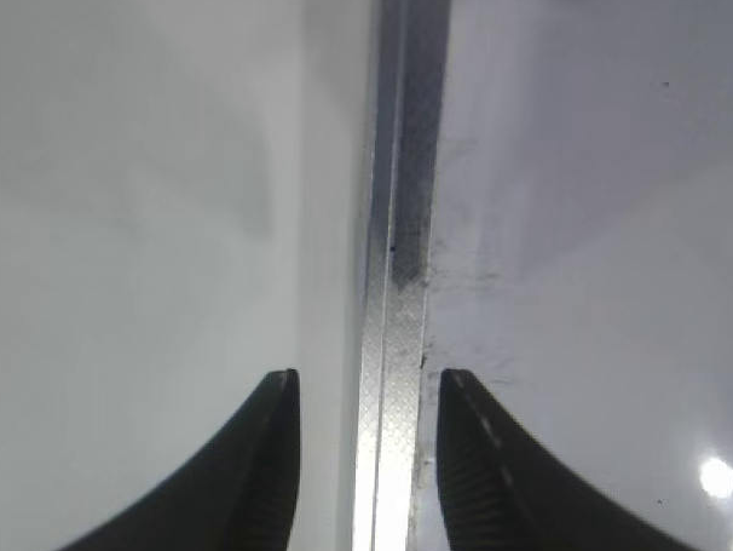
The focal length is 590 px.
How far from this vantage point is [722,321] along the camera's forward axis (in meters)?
0.165

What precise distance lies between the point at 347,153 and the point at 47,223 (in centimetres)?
7.6

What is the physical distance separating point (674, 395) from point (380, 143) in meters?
0.109

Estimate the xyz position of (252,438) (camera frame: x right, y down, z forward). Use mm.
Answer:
(-17, 24, 90)

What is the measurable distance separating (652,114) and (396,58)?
65 mm

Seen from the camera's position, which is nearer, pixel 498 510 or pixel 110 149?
pixel 498 510

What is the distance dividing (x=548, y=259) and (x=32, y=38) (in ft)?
0.443

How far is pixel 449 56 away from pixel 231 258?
0.240ft

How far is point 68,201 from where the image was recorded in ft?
0.478

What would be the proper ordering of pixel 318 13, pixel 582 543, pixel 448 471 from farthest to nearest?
pixel 318 13, pixel 448 471, pixel 582 543

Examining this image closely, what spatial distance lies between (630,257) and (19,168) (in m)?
0.154

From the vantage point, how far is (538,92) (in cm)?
14.3

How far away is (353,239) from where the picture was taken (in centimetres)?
15.4

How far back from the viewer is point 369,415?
16.5 cm

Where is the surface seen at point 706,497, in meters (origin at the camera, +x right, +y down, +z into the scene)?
(0.101, 0.066, 0.182)

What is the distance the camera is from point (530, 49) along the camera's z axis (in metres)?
0.140

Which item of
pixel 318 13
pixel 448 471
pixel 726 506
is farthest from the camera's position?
pixel 726 506

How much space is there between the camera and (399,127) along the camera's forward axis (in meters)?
0.144

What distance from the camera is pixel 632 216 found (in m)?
0.154

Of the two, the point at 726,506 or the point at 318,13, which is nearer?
the point at 318,13

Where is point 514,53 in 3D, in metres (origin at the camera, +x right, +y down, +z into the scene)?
(0.035, -0.052, 0.140)

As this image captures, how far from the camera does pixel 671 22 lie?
141 mm

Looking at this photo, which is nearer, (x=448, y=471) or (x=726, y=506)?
(x=448, y=471)
